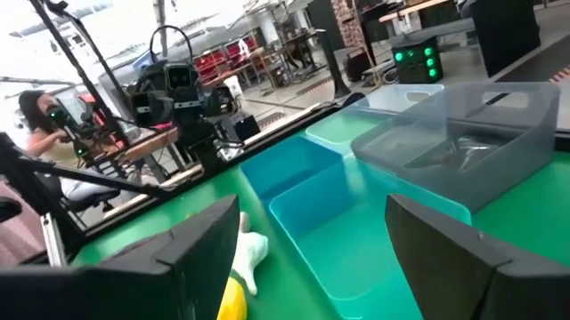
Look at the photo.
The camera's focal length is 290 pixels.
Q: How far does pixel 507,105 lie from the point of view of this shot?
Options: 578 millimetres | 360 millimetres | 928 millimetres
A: 360 millimetres
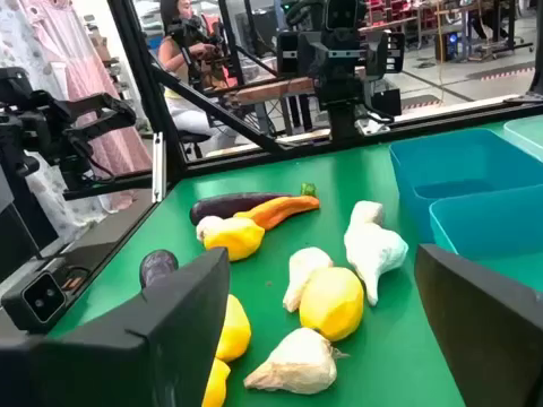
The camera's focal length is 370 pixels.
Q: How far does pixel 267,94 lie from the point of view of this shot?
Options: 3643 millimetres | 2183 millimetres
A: 2183 millimetres
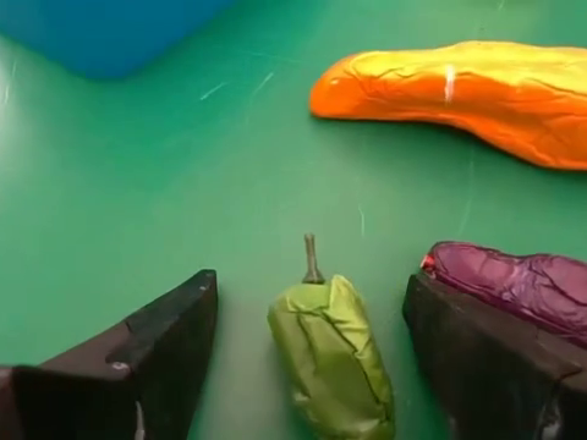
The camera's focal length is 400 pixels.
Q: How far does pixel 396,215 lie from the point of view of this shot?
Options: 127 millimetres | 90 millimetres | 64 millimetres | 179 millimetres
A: 127 millimetres
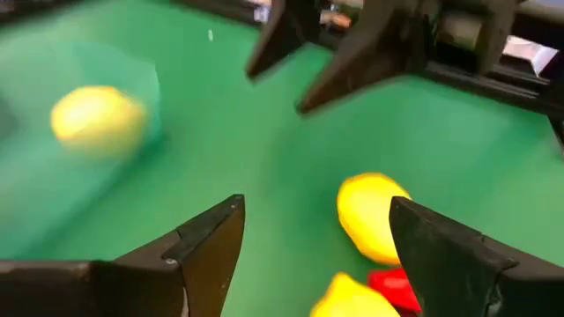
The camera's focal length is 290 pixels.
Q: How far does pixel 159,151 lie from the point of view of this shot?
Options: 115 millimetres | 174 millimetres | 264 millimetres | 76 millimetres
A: 264 millimetres
